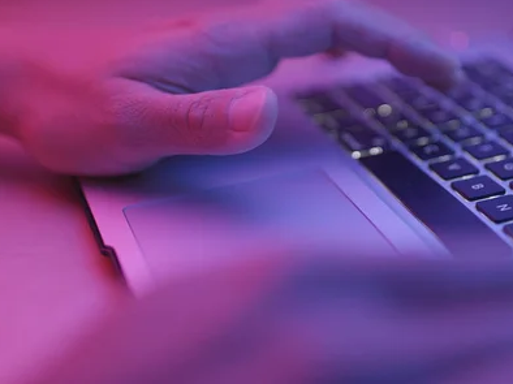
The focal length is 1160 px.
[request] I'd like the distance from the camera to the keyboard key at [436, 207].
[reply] 37.4 centimeters
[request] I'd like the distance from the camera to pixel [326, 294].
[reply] 27.2 centimeters
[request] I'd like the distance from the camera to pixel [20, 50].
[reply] 40.5 centimeters
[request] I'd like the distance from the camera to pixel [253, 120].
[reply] 34.4 centimeters
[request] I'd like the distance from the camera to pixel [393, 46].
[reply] 44.9 centimeters
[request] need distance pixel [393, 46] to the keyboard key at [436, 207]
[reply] 9.7 centimeters
